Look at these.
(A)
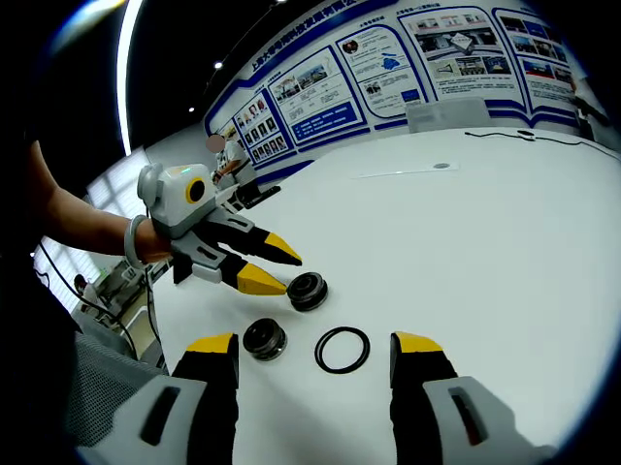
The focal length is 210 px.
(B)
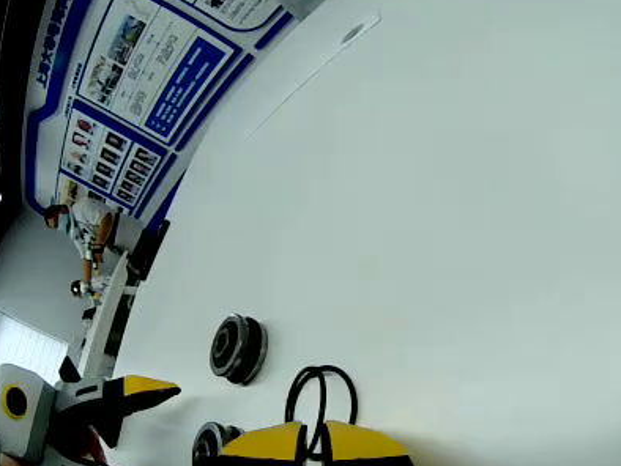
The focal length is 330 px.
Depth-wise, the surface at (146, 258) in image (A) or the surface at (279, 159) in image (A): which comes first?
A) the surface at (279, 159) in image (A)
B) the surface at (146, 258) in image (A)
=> B
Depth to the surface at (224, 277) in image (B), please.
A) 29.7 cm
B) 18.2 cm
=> A
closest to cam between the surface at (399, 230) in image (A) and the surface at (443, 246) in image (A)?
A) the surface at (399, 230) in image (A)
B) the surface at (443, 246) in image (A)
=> B
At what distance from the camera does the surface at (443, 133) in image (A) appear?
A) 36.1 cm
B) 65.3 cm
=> B
